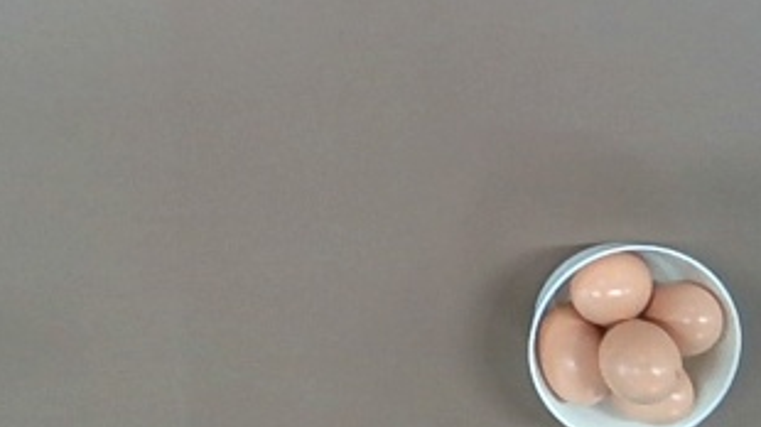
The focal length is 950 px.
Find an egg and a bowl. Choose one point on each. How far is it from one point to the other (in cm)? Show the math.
Egg: pixel (570, 339), depth ≈ 52.6 cm
Bowl: pixel (713, 369), depth ≈ 53.1 cm
Difference in the image plane ≈ 8.3 cm
Depth difference = 53.1 − 52.6 = 0.5 cm
Straight-line distance = √(difference in the image plane² + depth difference²) = √(8.3² + 0.5²) = 8.3 cm
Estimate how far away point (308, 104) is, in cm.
55.4
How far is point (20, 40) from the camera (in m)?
0.55
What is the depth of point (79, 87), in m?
0.55
